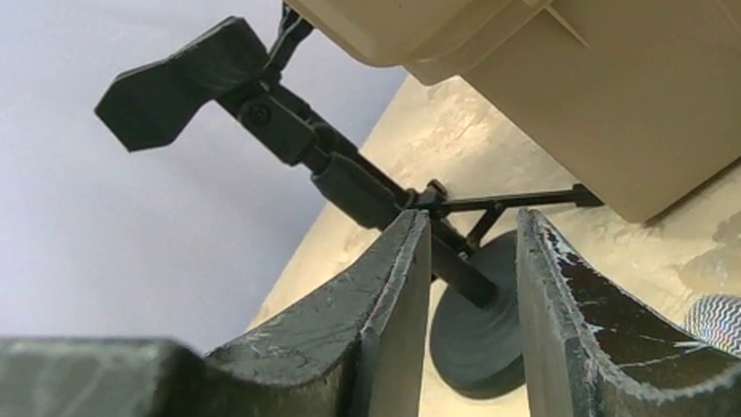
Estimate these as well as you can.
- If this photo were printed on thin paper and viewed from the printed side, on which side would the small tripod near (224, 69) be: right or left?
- Left.
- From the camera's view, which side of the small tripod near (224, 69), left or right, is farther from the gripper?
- Left.
